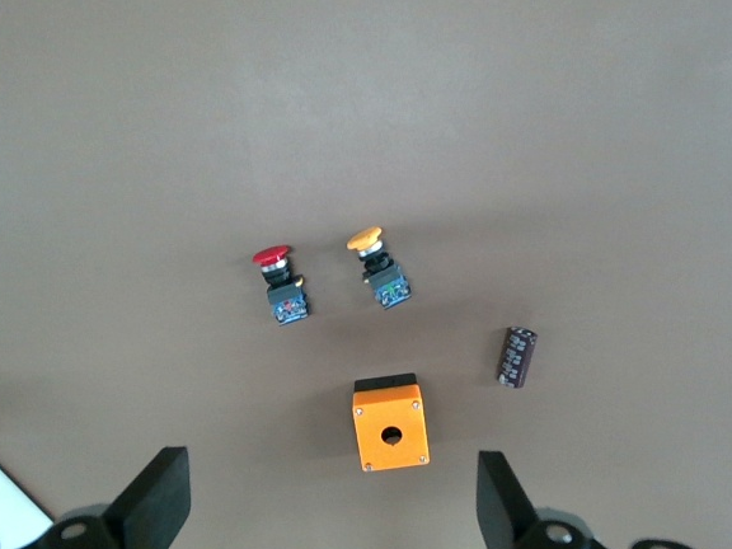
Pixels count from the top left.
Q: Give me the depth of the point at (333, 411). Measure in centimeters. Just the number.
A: 57.2
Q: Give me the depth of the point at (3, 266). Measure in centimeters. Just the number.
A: 53.3
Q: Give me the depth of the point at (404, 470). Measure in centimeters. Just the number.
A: 58.9
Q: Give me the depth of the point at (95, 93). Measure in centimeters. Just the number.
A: 49.3
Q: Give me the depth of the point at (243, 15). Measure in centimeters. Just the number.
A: 47.6
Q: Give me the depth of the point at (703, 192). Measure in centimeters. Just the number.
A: 51.4
